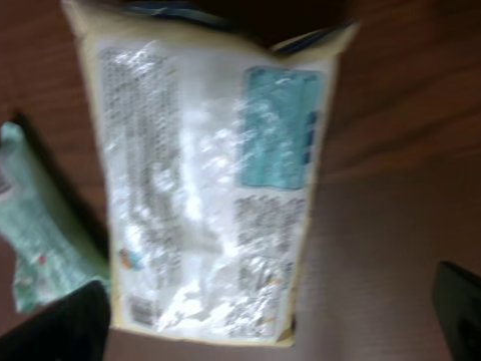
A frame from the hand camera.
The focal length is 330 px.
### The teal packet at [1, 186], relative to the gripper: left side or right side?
left

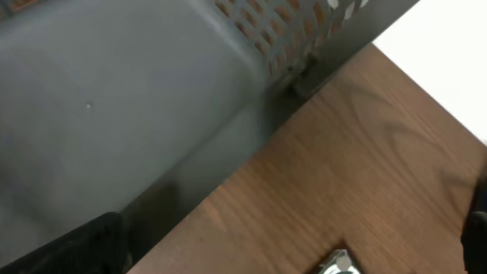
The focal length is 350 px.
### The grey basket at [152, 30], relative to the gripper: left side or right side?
left

